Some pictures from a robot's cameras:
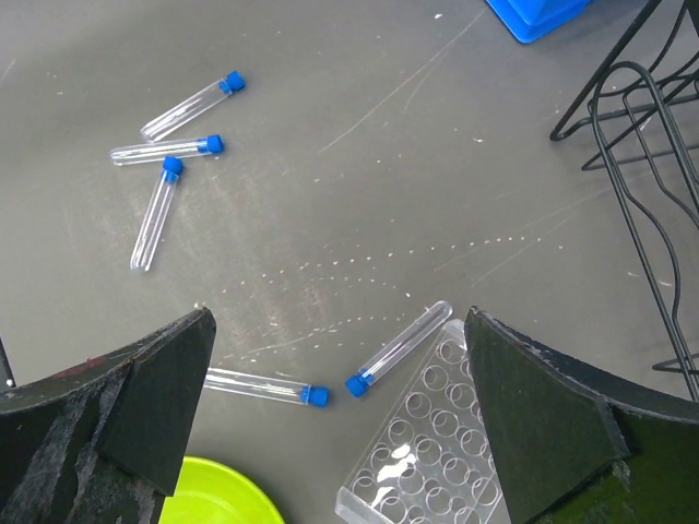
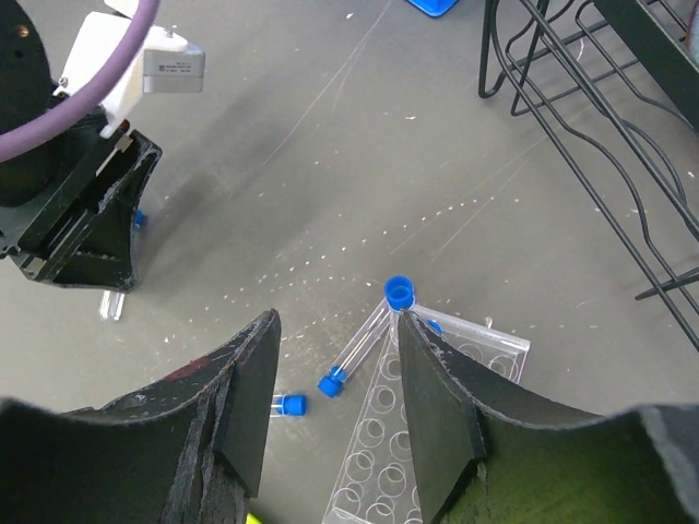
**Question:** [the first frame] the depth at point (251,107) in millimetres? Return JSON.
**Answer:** {"answer_mm": 331}

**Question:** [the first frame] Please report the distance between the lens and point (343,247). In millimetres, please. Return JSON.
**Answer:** {"answer_mm": 306}

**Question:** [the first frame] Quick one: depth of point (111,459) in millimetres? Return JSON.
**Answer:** {"answer_mm": 85}

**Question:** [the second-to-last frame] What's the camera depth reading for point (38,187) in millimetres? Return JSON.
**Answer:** {"answer_mm": 321}

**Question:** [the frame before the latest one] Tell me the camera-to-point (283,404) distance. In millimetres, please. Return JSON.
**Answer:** {"answer_mm": 284}

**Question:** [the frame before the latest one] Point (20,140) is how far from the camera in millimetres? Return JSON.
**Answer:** {"answer_mm": 330}

